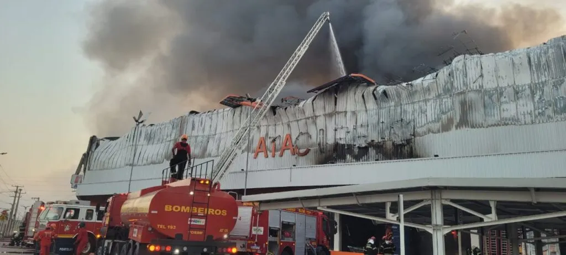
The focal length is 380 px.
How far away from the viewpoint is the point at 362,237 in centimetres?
3447

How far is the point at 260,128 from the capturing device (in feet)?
114

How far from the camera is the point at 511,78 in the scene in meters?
23.4

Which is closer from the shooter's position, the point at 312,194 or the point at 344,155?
the point at 312,194

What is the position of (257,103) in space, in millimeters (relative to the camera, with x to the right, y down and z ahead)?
(-2251, -2127, 34250)

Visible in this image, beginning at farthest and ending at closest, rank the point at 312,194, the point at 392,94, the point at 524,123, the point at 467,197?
the point at 392,94
the point at 524,123
the point at 312,194
the point at 467,197

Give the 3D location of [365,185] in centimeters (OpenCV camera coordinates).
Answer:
(196, 136, 908)

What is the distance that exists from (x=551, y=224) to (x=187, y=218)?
13.3 m

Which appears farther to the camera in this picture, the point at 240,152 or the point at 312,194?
the point at 240,152

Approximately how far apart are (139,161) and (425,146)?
107 feet

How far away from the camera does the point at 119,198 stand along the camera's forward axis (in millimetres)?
15461

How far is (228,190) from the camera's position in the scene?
3578 cm

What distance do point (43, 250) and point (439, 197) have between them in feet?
50.9

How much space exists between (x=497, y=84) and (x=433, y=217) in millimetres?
19050

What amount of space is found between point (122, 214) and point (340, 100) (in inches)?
811

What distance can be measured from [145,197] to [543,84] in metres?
22.7

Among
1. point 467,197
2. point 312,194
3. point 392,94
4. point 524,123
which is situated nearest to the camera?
point 467,197

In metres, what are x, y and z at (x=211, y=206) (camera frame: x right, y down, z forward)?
(-2.15, 2.40, 11.60)

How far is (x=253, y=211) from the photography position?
13789 mm

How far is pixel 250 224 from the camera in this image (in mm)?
13672

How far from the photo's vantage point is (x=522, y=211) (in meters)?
11.4

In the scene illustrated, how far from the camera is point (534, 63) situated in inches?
896

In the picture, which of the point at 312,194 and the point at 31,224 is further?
the point at 31,224
